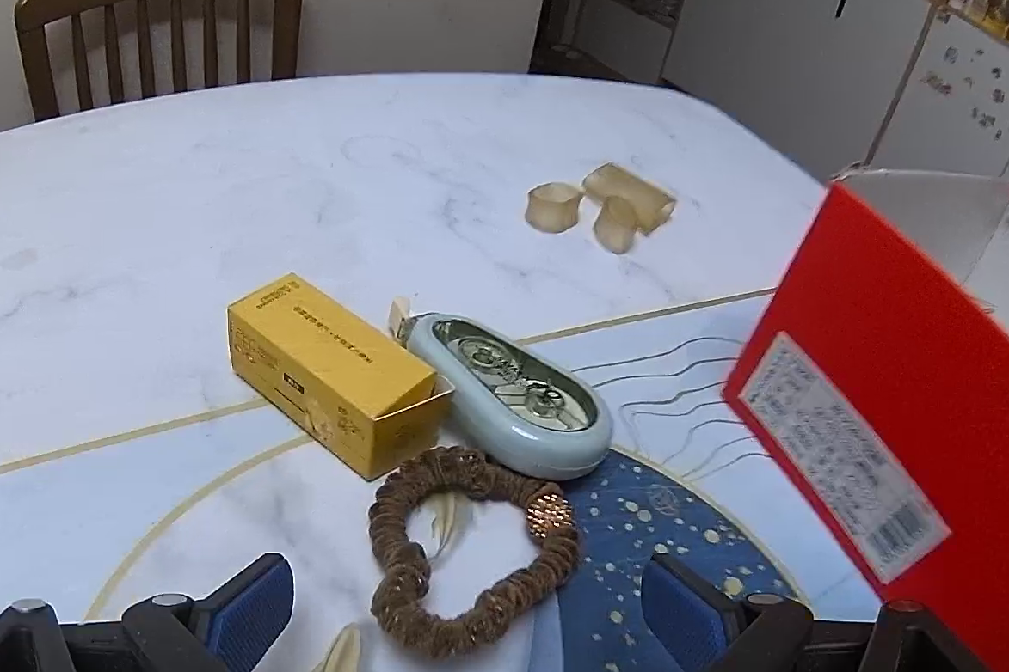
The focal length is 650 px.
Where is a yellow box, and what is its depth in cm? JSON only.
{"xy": [325, 370], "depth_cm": 19.7}
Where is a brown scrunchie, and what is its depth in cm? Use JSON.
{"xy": [470, 550], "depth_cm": 20.0}
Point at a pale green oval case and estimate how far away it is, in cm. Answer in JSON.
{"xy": [514, 391], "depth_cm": 21.8}
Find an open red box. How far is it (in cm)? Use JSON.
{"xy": [931, 422], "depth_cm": 17.4}
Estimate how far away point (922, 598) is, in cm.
18.7
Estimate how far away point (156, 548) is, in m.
0.181
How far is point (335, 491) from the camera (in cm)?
20.7
